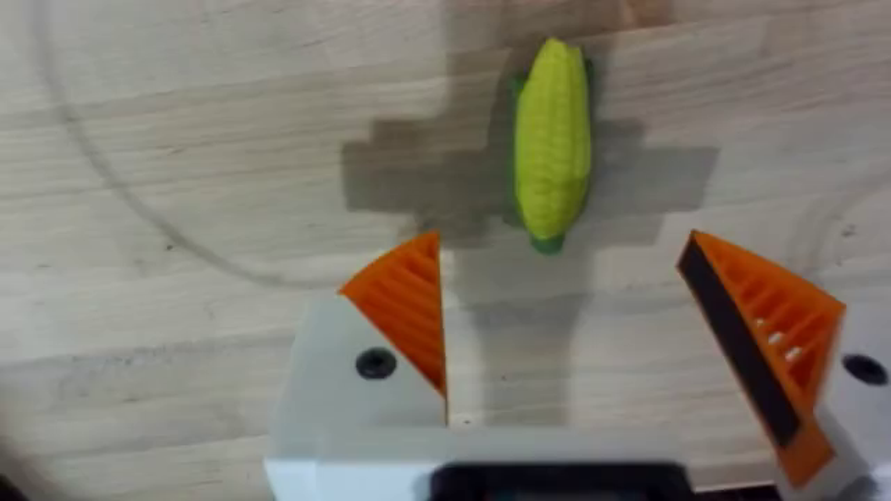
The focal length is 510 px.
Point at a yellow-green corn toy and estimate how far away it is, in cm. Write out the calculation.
Position in the image: (553, 139)
Endpoints: (552, 38), (552, 253)
Apparent size = 253 − 38 = 215 px
Real size ≈ 9.2 cm
Depth = focal length × real size ÷ apparent size = 510 × 9.2 ÷ 215 = 21.8 cm
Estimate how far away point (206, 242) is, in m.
0.25
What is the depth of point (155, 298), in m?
0.26
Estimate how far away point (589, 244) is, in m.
0.26
